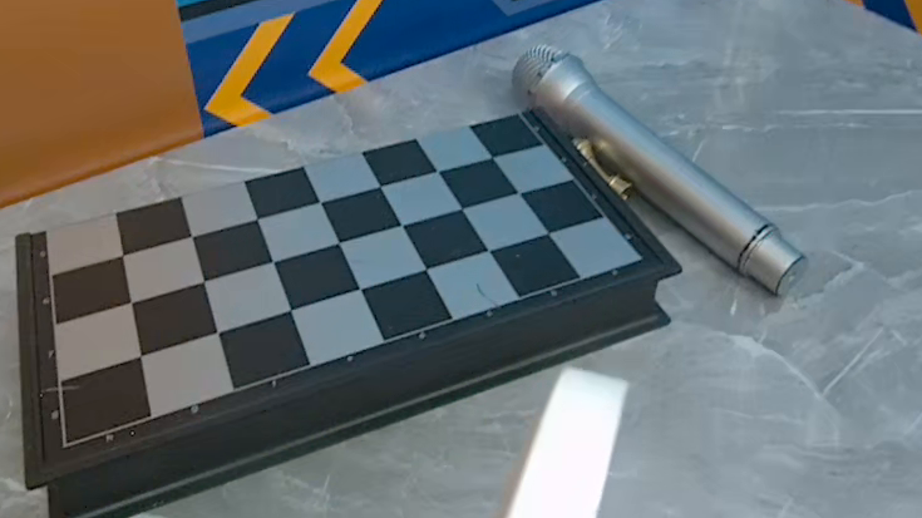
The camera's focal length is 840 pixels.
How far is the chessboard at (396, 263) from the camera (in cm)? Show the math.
Actual size ≈ 31.3 cm
Edge pixels: (24, 393), (610, 189)
Size in pixels = √((610 - 24)² + (393 - 189)²) = 620 px
Distance = focal length · actual size / size in pixels = 840 · 31.3 / 620 = 42.4 cm
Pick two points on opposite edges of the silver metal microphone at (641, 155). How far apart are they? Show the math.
Actual size ≈ 22.7 cm
Edge pixels: (522, 55), (790, 281)
Size in pixels = √((790 - 522)² + (281 - 55)²) = 351 px
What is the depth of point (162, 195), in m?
0.542
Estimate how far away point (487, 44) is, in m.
0.688
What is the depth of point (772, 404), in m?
0.420
